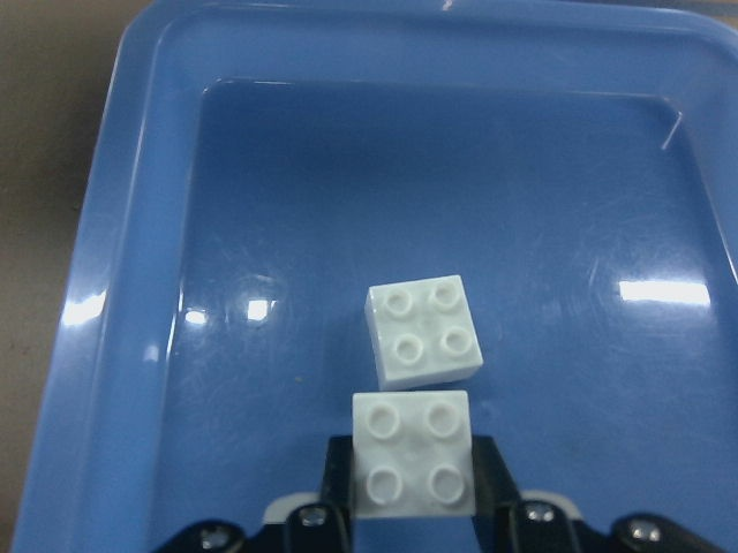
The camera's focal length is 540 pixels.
Query: Range to the point at (35, 74)? Use cm. Roughly is fine. Reply in plain English.
Result: The point at (35, 74) has a depth from the camera of 23 cm.
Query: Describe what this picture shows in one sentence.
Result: A black gripper holds a white block with four round studs over a blue tray, where a similar white block lies just beyond it.
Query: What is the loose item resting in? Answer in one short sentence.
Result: It is resting in a shiny blue tray with raised edges.
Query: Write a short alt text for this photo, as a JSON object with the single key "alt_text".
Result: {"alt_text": "A gripper holding a white studded block above a blue tray, with another white block lying in the tray"}
